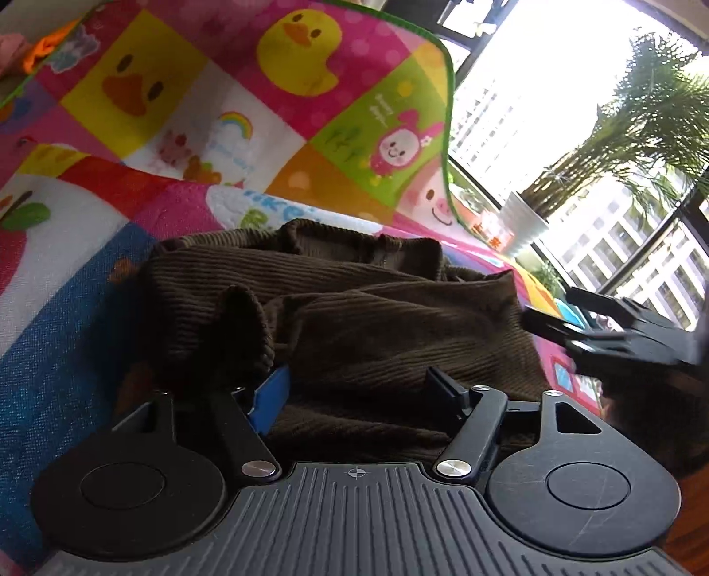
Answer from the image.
### how about the point at [511, 169], is it farther than 60 in from the camera
yes

### what depth is the point at [196, 323] at
4.9 in

### What distance separates the point at [178, 92] from the camera?
13.4 in

### In this picture, how far from the camera is the point at [227, 228]?
8.2 in

### How much more depth does the point at [202, 103] have than the point at [213, 415]?
10.5 in

